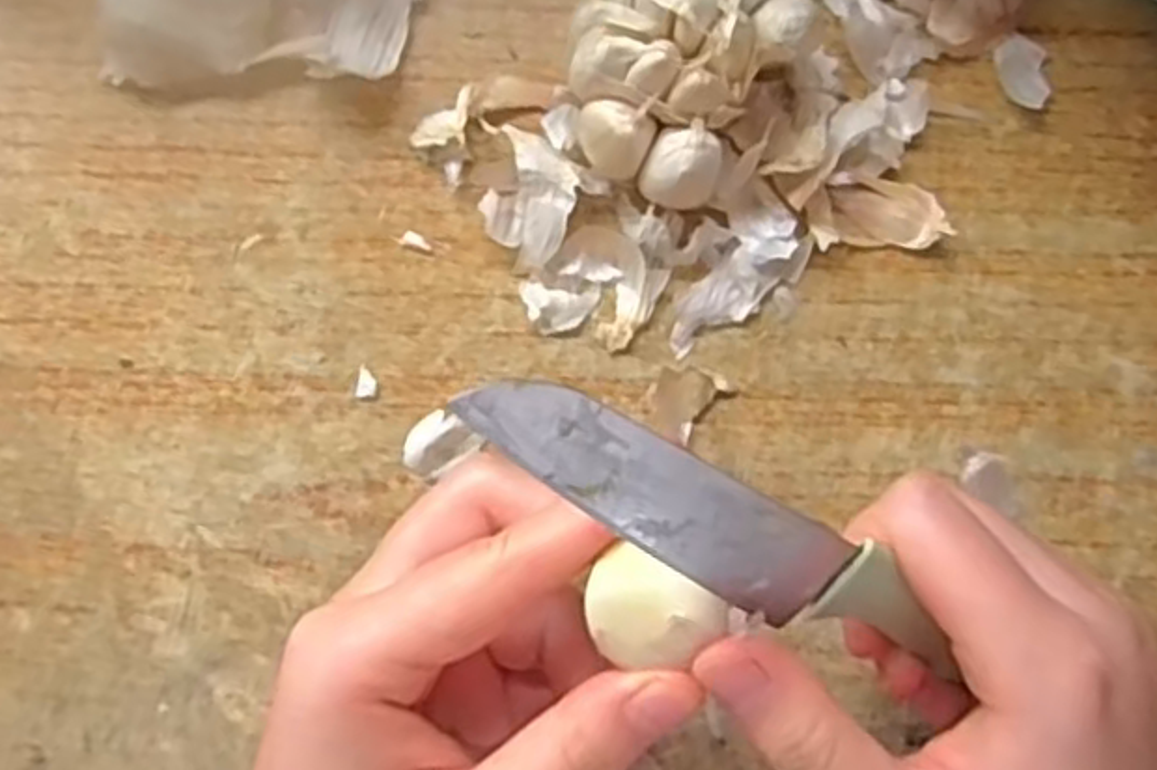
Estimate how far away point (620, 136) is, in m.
0.268
